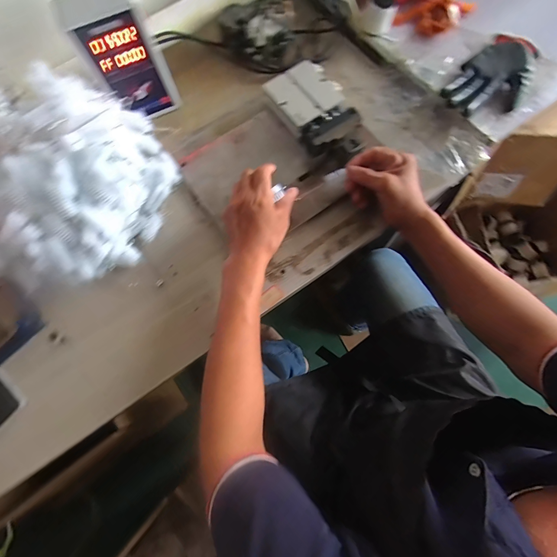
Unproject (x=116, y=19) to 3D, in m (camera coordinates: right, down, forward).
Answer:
(-0.225, -0.359, 0.417)

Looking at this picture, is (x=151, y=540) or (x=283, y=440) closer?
(x=283, y=440)

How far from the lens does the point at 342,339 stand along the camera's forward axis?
1.114 meters

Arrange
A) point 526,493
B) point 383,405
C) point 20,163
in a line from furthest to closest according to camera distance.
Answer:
1. point 383,405
2. point 20,163
3. point 526,493

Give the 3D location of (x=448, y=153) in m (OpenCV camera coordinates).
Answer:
(0.293, -0.216, 0.519)

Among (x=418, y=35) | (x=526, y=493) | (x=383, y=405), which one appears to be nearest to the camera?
(x=526, y=493)

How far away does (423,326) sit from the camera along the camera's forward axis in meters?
0.548

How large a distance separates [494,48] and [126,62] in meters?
0.613

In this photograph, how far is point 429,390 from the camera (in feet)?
1.730

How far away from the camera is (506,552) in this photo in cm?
15.7

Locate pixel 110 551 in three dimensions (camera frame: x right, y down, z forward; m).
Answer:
(-0.522, 0.849, 0.934)

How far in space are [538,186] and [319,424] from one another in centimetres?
82.5

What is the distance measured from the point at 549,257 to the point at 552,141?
60.4cm

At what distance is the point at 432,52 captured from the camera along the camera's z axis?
564 mm

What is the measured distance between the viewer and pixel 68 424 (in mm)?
433

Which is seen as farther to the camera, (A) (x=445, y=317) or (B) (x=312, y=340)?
(B) (x=312, y=340)

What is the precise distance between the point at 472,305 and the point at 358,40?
543 mm

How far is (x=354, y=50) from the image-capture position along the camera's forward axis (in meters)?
0.587

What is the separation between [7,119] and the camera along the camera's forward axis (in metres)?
0.390

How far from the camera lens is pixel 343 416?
53.0 cm

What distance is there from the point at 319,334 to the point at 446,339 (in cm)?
62.1

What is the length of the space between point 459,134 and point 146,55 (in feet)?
1.740

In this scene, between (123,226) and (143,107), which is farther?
(143,107)
